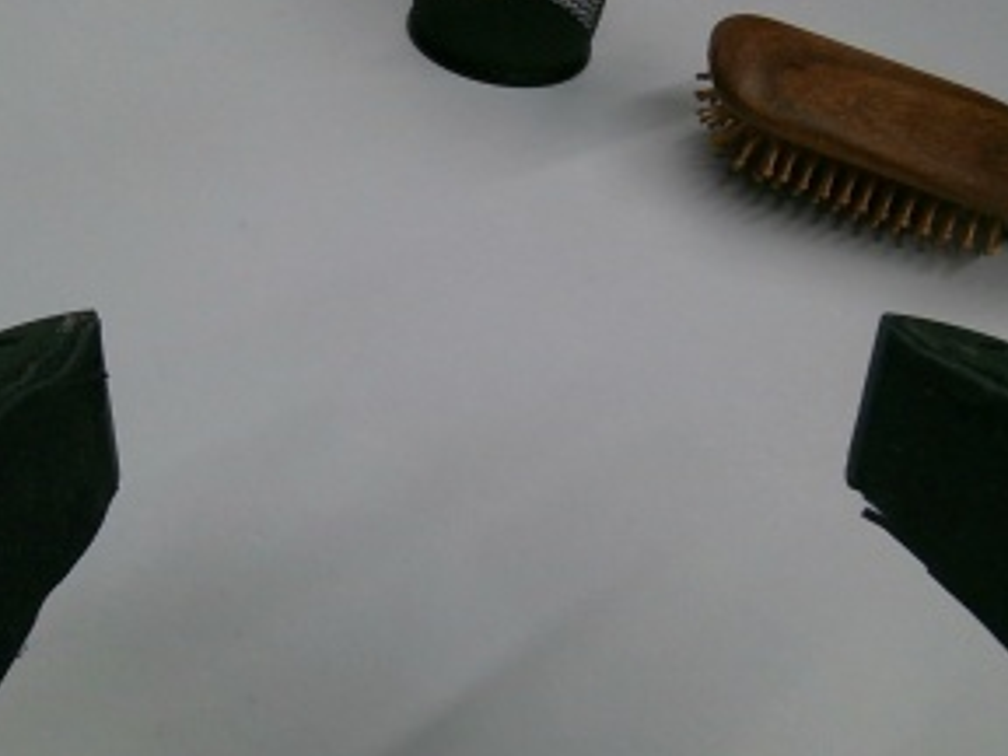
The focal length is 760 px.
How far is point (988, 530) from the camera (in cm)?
7.4
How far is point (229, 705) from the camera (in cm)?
15.1
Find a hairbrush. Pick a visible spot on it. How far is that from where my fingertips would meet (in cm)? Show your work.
Where the fingertips would meet: at (502, 353), depth ≈ 11.2 cm
Hairbrush: at (852, 131), depth ≈ 25.4 cm
Forward = object depth − fingertip depth = 25.4 − 11.2 = 14.2 cm
Right of the fingertips ≈ 13.1 cm
Down from the fingertips ≈ -7.2 cm
Distance = √(forward² + right² + down²) = √(14.2² + 13.1² + (-7.2)²) = 20.6 cm
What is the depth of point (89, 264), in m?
0.222
